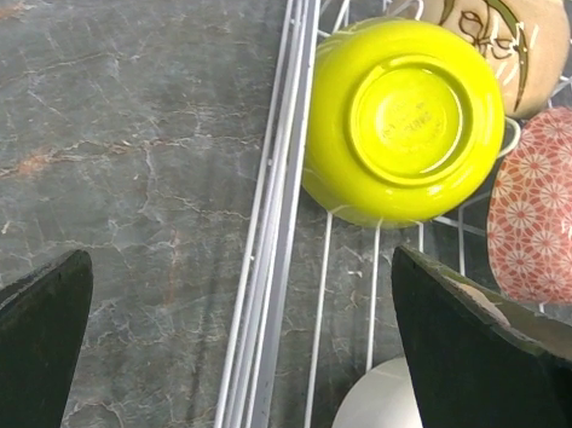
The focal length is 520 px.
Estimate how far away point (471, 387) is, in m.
0.097
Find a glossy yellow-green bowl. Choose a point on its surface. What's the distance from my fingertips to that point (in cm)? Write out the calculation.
Where the fingertips would meet: pixel (239, 261), depth ≈ 14.9 cm
Glossy yellow-green bowl: pixel (406, 116), depth ≈ 23.5 cm
Ahead = object depth - fingertip depth = 23.5 - 14.9 = 8.6 cm
Right of the fingertips ≈ 7.4 cm
Down from the fingertips ≈ -5.4 cm
Distance = √(ahead² + right² + down²) = √(8.6² + 7.4² + (-5.4)²) = 12.6 cm
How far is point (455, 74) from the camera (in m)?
0.230
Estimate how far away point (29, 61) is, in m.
0.295
